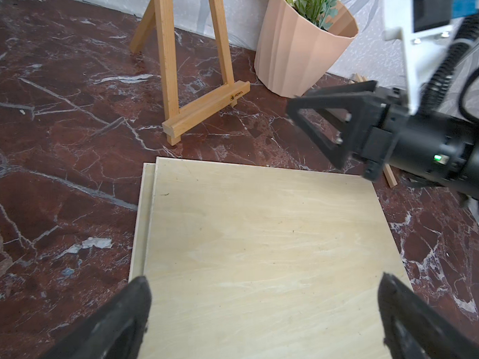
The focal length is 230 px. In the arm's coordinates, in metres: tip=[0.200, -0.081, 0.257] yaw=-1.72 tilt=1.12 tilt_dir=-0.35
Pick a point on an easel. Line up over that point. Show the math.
Easel: pixel (165, 53)
Spot straight below the gripper: (185, 315)
Error right in the image ≈ -0.093 m
Error up in the image ≈ 0.276 m
Image right, in the arm's axes = (cos(yaw), sin(yaw)) = (cos(-1.72), sin(-1.72)) = (-0.149, -0.989)
Image up, in the arm's axes = (-sin(yaw), cos(yaw)) = (0.989, -0.149)
Move = error right · image right + error up · image up = -0.093 · (-0.149, -0.989) + 0.276 · (0.989, -0.149) = (0.287, 0.051) m
Target = tip + move = (0.200, -0.081) + (0.287, 0.051) = (0.487, -0.030) m
Length of the move = √(0.287² + 0.051²) = 0.291 m
Lined up before the move (within 0.02 m)? 0.291 ≥ 0.02, so no
